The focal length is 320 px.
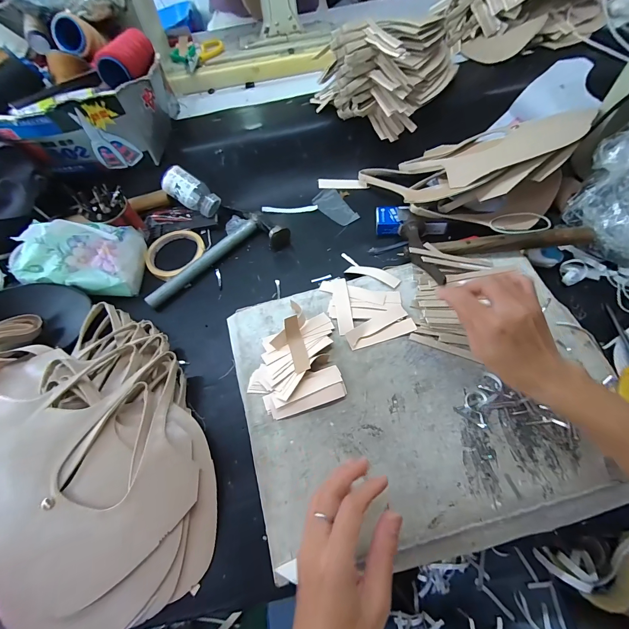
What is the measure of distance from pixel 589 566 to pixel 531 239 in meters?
0.379

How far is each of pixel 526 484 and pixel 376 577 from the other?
18.0cm

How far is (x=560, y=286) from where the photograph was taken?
433mm

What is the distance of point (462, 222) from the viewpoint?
476 millimetres

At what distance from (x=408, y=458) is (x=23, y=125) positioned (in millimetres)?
637

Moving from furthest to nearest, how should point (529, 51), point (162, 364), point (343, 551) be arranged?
1. point (529, 51)
2. point (162, 364)
3. point (343, 551)

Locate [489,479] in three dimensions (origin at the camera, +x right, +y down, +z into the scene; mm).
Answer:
(169, 159, 307)

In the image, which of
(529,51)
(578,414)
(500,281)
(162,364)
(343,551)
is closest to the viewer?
(343,551)

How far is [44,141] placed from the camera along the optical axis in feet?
1.492

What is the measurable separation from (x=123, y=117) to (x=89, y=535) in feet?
1.702

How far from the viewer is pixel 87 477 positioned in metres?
0.306

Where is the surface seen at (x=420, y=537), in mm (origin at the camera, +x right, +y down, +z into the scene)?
(97, 204, 290)

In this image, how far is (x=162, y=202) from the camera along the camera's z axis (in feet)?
1.824

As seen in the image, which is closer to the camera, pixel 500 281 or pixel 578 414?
pixel 578 414

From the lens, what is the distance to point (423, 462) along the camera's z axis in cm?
31.9

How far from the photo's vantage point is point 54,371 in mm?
379

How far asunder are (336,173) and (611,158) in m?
0.378

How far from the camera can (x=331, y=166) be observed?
22.27 inches

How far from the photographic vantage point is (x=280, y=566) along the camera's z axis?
0.289m

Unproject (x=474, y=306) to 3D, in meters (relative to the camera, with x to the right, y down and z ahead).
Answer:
(0.154, -0.008, 0.305)

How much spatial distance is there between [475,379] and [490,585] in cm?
24.8

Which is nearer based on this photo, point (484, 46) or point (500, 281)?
point (500, 281)
